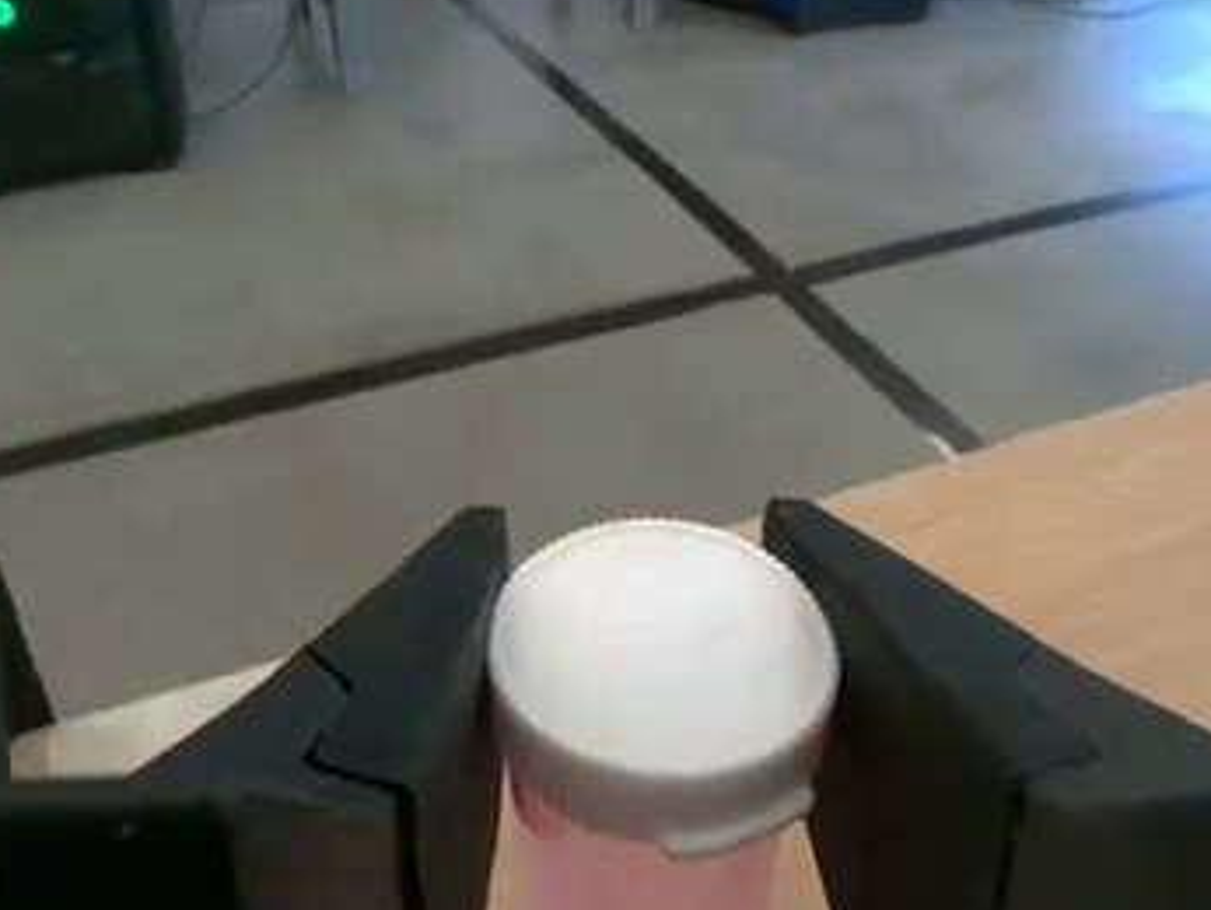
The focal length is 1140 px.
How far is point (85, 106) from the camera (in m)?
2.404
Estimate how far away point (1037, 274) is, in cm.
210.4
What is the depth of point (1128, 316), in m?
1.992
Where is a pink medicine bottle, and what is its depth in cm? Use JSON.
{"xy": [659, 768], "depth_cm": 7.8}
